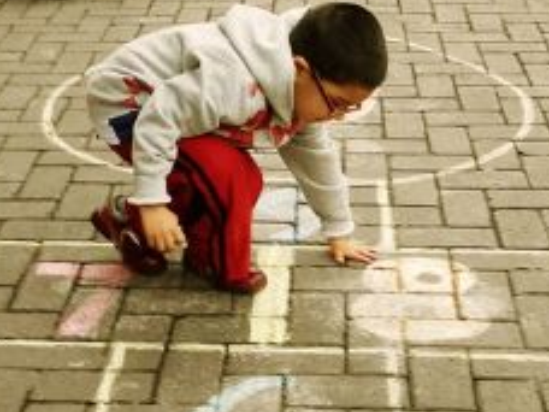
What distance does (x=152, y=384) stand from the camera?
3639mm

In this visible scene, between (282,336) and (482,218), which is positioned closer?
(282,336)

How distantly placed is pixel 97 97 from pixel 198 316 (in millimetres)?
738

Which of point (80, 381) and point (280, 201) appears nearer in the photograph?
point (80, 381)

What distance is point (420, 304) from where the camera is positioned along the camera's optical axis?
4.05 m

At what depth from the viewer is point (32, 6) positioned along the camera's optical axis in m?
7.39

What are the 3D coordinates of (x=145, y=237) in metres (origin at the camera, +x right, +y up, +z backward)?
(-0.38, -0.09, -3.87)

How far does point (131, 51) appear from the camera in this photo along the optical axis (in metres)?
3.92

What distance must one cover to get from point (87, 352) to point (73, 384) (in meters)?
0.18

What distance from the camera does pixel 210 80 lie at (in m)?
3.72

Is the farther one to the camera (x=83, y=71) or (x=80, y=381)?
(x=83, y=71)

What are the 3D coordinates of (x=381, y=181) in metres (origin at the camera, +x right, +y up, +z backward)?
(0.41, 0.09, -4.97)

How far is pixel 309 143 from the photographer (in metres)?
4.17

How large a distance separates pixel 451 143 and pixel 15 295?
203 centimetres

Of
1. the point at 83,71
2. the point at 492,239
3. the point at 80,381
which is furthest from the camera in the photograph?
the point at 83,71

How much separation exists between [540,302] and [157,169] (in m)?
1.27

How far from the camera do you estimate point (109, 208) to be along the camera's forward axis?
431 centimetres

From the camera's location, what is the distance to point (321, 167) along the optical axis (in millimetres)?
4201

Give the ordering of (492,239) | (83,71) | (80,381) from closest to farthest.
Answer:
(80,381), (492,239), (83,71)

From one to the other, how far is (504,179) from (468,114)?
0.74 meters

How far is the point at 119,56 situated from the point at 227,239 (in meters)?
0.65

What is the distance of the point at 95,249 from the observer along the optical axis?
443 cm

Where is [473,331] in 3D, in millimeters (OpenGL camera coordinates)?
(591, -373, -3898)
